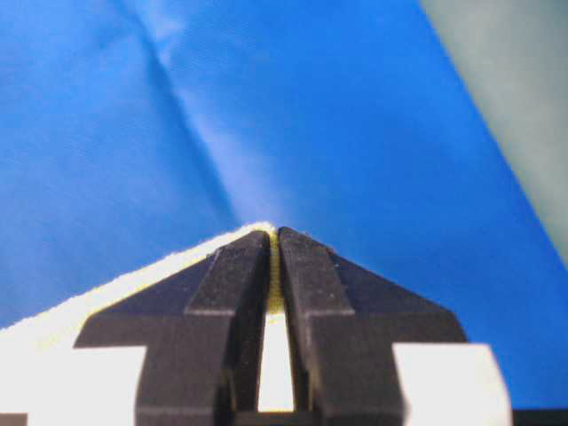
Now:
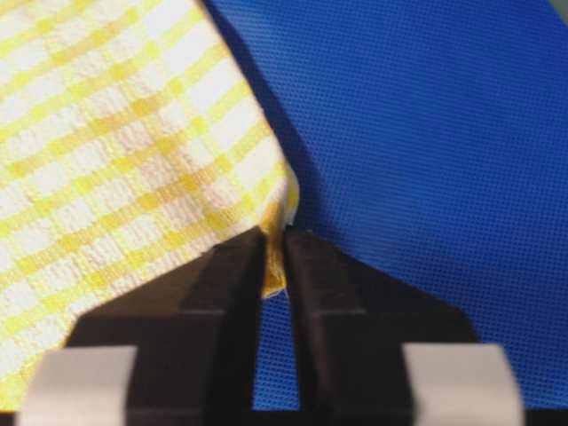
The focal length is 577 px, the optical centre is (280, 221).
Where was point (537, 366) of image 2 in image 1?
out of view
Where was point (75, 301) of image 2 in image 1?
out of view
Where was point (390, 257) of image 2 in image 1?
out of view
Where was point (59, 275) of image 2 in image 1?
out of view
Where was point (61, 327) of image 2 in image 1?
out of view
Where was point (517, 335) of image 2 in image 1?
out of view
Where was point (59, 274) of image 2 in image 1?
out of view
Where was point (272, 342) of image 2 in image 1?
out of view
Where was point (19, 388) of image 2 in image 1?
out of view
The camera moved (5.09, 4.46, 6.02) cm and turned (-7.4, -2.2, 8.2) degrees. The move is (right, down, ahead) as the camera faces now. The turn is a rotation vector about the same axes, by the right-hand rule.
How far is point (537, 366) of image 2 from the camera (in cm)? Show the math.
Same point in image 1: out of view, so can't triangulate
Depth by eye ≈ 17.1 cm
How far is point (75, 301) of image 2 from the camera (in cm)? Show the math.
Same point in image 1: out of view, so can't triangulate
Depth by eye ≈ 17.6 cm
